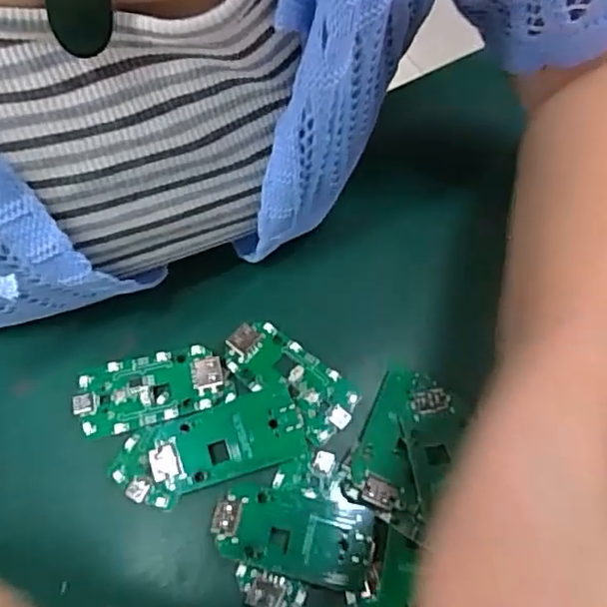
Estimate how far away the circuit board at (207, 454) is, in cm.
25.3
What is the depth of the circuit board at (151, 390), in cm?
26.3
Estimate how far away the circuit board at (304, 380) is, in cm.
26.9
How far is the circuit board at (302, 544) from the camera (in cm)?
24.3
